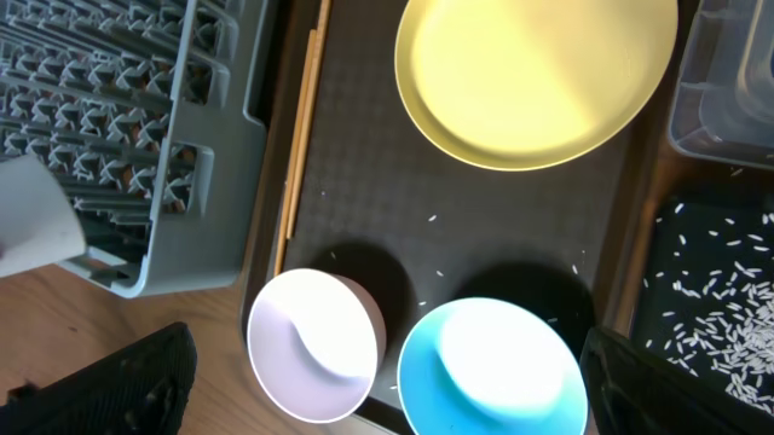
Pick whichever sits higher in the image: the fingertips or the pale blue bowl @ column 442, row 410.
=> the fingertips
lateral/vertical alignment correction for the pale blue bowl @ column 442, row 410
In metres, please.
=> right 0.04, down 0.18
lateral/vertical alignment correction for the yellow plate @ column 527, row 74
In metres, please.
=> right 0.10, up 0.05
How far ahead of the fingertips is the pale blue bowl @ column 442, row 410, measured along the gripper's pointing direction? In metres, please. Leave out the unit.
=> 0.13
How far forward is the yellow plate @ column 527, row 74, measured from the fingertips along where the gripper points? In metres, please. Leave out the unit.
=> 0.23
